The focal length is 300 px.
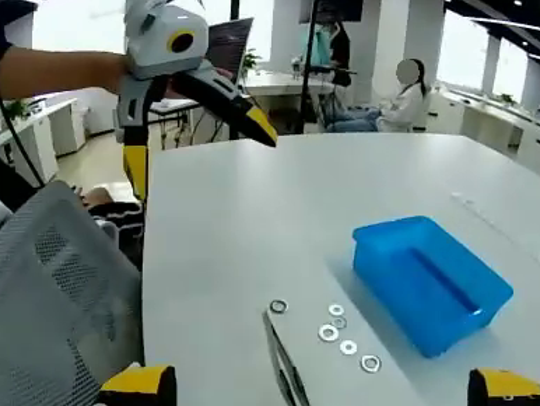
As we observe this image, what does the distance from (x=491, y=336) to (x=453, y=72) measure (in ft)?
18.51

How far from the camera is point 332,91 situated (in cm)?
224.8

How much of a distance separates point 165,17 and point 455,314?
43.0cm

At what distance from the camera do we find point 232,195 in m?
0.53

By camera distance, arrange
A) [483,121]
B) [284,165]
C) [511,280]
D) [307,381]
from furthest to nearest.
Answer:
[483,121] → [284,165] → [511,280] → [307,381]

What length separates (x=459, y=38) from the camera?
3984mm

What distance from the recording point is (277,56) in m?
3.94

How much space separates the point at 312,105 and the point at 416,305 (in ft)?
7.75

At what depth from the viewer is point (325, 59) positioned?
1819mm

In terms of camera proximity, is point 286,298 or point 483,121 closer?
point 286,298

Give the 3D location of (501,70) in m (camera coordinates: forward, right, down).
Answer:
(4.245, 4.487, -2.957)

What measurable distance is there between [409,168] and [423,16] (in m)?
4.12

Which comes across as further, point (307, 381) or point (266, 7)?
point (266, 7)

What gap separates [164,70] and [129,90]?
0.133 feet

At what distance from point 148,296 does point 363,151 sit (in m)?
0.63

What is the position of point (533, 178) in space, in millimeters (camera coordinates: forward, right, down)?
(698, 865, -117)

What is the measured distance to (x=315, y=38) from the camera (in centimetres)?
178.7

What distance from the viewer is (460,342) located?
234 mm

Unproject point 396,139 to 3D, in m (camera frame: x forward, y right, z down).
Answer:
(0.886, 0.401, -0.217)

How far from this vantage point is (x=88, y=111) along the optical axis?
3676 millimetres

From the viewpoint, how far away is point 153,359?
0.24 metres

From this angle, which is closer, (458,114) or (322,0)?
(322,0)

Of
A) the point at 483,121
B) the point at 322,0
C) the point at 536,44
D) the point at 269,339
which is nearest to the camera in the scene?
the point at 269,339
